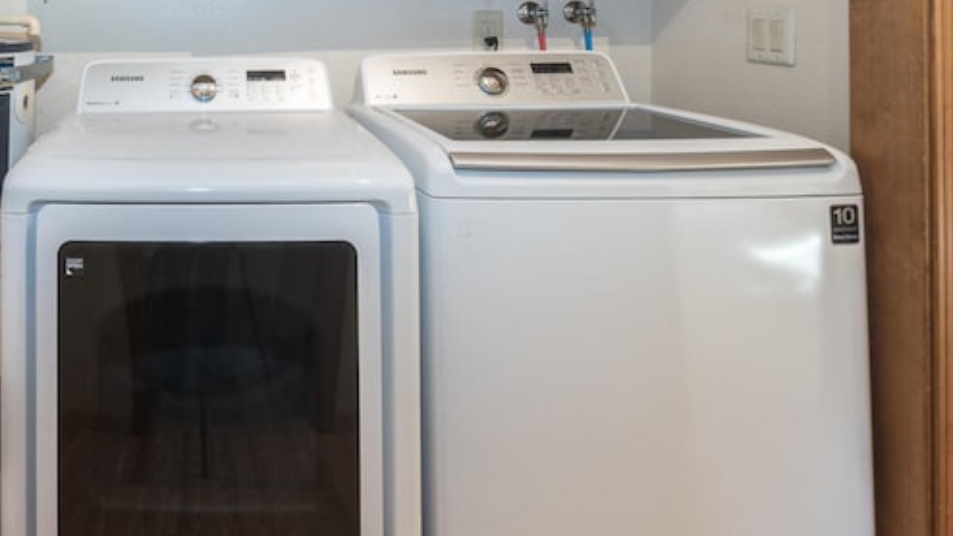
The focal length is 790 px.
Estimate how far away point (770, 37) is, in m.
1.559
